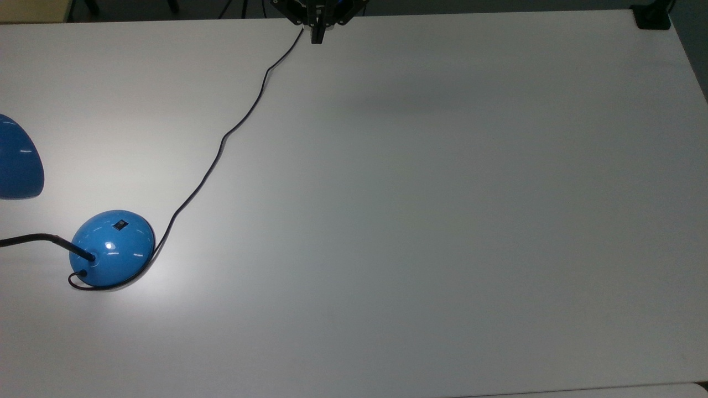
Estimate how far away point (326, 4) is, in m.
0.614
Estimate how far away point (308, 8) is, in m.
0.614
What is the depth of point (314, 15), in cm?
62.6
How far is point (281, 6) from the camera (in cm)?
61.2
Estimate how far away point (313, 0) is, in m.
0.598
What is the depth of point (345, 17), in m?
0.645
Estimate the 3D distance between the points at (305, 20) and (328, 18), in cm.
3.1
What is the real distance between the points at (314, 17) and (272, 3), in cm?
5.9
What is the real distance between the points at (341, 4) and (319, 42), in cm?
6.3
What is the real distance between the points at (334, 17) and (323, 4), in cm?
3.5
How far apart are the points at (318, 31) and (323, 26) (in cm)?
2.5
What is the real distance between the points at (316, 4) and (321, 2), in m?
0.007
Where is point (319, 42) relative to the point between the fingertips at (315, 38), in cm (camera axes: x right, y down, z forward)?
0.7, 0.8, -0.8
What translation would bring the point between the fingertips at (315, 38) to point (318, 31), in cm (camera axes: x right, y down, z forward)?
0.6, -0.4, -1.6
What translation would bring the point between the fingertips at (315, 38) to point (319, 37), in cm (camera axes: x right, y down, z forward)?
0.7, 0.4, -1.8
